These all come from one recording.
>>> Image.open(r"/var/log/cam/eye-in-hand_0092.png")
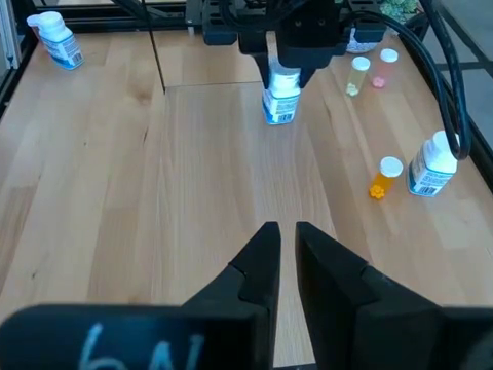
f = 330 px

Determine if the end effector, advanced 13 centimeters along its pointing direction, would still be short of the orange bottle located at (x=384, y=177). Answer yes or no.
yes
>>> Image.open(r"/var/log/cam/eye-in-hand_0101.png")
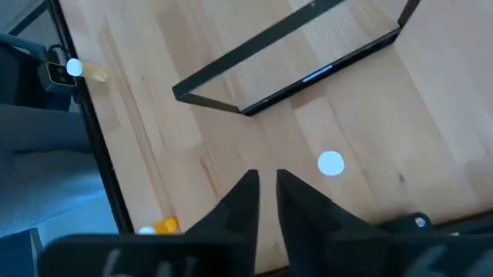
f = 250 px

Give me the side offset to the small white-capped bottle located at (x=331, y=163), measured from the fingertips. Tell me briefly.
It's 10.1 centimeters right.
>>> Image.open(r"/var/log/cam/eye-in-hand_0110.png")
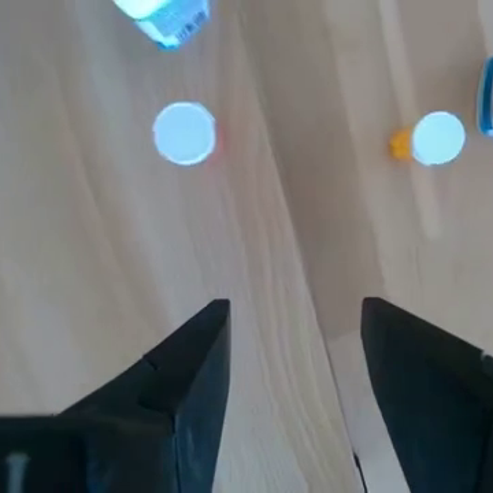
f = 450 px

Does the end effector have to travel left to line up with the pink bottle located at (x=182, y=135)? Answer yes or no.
yes
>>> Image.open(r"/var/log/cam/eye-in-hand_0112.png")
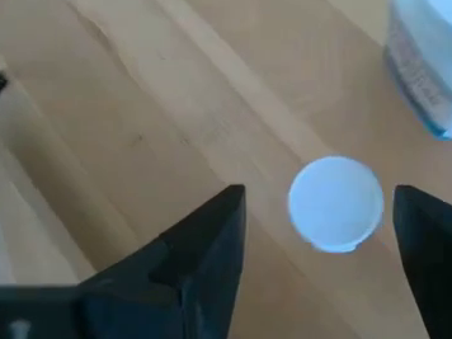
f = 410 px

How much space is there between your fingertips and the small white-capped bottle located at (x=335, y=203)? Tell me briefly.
Looks like 0.7 centimeters.
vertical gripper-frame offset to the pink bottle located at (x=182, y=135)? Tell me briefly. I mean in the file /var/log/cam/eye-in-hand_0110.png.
Roughly 3.2 centimeters up.
